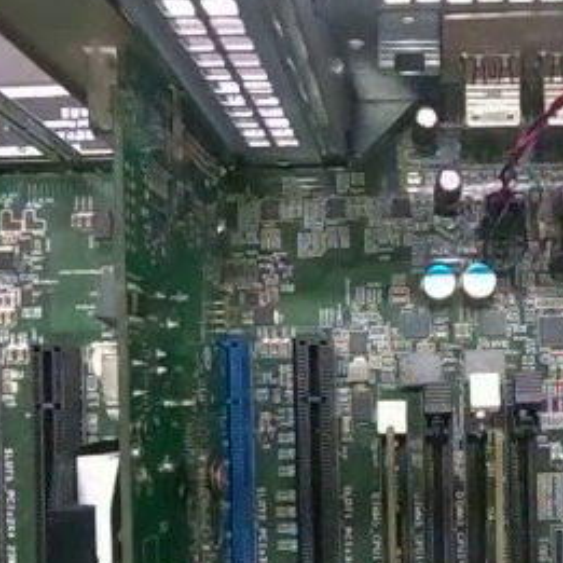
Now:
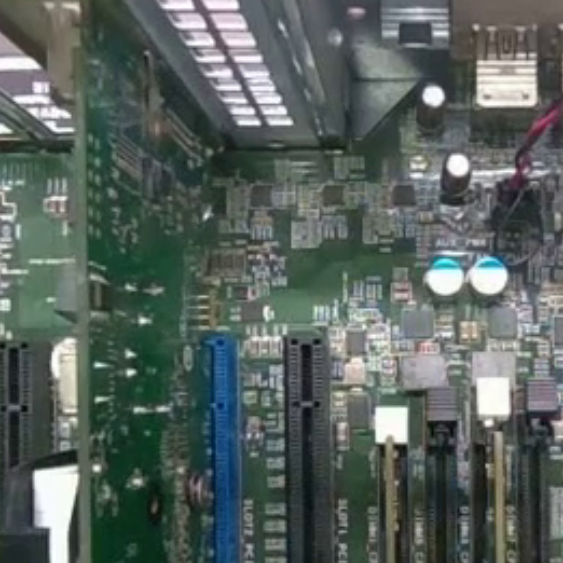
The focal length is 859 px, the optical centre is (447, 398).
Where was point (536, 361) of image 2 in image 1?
[523, 358]
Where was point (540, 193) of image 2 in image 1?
[525, 204]
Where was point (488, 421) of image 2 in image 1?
[480, 413]
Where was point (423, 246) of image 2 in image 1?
[419, 254]
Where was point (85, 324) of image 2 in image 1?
[124, 327]
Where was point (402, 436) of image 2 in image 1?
[402, 427]
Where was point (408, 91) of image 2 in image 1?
[404, 112]
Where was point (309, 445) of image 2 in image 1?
[317, 436]
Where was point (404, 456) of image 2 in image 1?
[404, 445]
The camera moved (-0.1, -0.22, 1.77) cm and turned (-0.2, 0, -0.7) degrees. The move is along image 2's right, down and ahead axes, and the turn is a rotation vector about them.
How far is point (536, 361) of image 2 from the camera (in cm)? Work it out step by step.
Match in image 1: (523, 358)
Lens distortion: small
Without the rotation = (523, 358) rotated by (0.2, 0, 0.7) degrees = (524, 356)
Shift in x = 524 - 536 = -12 px
Pixels from centre = 524 - 447 = 77 px
Depth = (focal length * move right - pixels from centre * move ahead) / shift = (859 * (-0.1) - 77 * 1.77) / (-12) = (-85.9 - 136.29) / (-12) = -222.19 / (-12) = 18.5 cm
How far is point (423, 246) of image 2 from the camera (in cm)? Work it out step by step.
Match in image 1: (419, 254)
Lens distortion: small
Without the rotation = (419, 254) rotated by (0.2, 0, 0.7) degrees = (421, 251)
Shift in y = 251 - 246 = 5 px, too small to triangulate
Estimated depth: about 19.0 cm
